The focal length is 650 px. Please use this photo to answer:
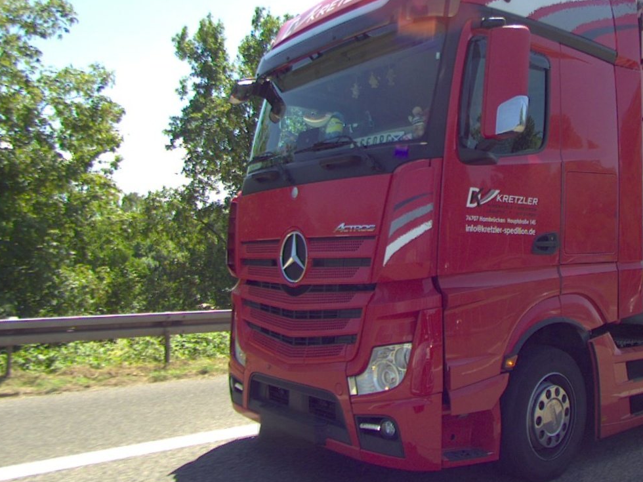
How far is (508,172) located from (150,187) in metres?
18.3

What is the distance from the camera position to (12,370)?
994 cm

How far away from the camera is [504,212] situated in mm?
4173

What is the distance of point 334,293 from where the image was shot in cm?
513

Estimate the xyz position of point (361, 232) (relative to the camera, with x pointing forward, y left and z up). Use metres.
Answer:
(4.82, -0.30, 0.06)

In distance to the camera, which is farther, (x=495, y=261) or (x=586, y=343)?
(x=586, y=343)

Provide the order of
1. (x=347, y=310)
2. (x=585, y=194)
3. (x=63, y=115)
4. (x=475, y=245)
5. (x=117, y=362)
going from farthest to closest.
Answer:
(x=63, y=115) > (x=117, y=362) > (x=347, y=310) > (x=585, y=194) > (x=475, y=245)

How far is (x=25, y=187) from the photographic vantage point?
14204 millimetres

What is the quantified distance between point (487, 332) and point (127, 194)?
13290 mm

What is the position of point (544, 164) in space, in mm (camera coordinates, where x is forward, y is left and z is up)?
(4366, -1534, 505)

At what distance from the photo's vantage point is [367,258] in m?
4.75

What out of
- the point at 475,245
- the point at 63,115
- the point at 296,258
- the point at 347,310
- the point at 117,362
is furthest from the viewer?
the point at 63,115

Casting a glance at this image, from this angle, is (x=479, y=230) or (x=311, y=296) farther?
(x=311, y=296)

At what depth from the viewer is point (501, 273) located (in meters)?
4.22

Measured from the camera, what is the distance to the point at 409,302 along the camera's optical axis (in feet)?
14.4

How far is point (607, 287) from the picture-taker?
4794 millimetres

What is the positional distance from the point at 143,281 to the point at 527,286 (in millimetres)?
17076

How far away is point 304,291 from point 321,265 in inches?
12.2

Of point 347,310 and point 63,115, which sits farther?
point 63,115

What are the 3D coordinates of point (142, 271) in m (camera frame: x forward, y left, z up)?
(20.64, 5.45, -0.91)

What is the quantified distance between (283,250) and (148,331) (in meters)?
3.80

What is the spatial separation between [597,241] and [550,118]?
1205mm

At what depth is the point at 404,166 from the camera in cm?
444
